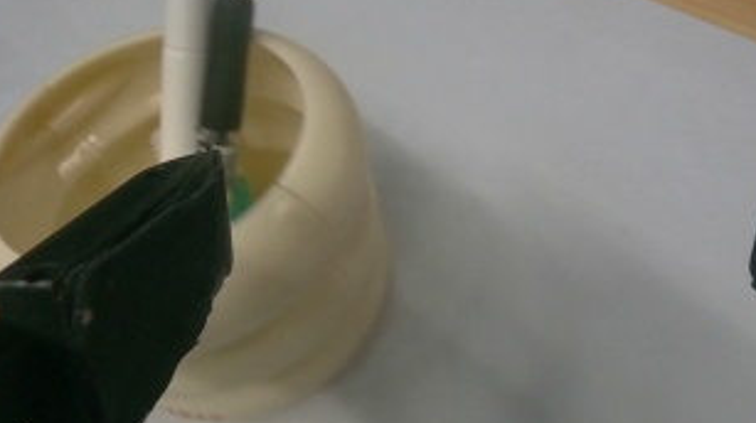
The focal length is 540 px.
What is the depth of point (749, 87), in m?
0.271
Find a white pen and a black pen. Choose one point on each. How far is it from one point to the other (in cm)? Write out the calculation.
White pen: pixel (183, 57), depth ≈ 15.0 cm
Black pen: pixel (230, 25), depth ≈ 14.8 cm
Offset across the image ≈ 1.6 cm
Depth offset = 15.0 - 14.8 = 0.2 cm
Straight-line distance = √(offset across the image² + depth offset²) = √(1.6² + 0.2²) = 1.6 cm
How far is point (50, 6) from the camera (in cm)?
33.1
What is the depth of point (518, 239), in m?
0.223
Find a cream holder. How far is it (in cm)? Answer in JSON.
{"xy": [304, 288], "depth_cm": 13.6}
